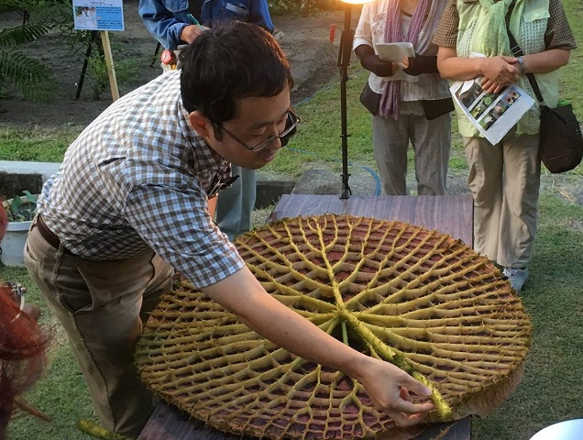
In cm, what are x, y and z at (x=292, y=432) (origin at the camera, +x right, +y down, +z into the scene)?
(0, 37, 118)

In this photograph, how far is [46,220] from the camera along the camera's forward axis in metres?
1.76

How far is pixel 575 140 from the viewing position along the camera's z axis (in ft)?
8.52

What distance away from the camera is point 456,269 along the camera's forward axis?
163cm

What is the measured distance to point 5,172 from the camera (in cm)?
418

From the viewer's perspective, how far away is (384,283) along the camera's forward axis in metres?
1.58

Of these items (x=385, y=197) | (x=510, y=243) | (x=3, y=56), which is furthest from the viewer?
(x=3, y=56)

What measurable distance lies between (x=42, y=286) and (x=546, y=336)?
1.96 metres

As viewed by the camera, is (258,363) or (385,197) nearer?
(258,363)

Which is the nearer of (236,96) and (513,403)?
(236,96)

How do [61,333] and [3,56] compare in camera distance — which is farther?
[3,56]

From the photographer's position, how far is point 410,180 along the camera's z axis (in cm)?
422

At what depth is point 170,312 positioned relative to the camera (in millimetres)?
1543

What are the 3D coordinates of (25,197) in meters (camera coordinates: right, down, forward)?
(-1.42, -0.12, 3.65)

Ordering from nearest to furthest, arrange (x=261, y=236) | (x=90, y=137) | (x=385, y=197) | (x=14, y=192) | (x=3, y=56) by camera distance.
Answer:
(x=90, y=137)
(x=261, y=236)
(x=385, y=197)
(x=14, y=192)
(x=3, y=56)

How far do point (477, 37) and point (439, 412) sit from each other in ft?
6.21

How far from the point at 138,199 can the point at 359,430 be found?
581 millimetres

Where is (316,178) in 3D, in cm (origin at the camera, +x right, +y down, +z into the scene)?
(16, -26, 426)

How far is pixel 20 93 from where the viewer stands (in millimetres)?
6512

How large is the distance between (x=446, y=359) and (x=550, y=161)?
5.20 ft

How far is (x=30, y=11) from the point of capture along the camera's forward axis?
21.2ft

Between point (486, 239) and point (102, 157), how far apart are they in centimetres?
213

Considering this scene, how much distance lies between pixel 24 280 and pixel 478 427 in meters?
2.27
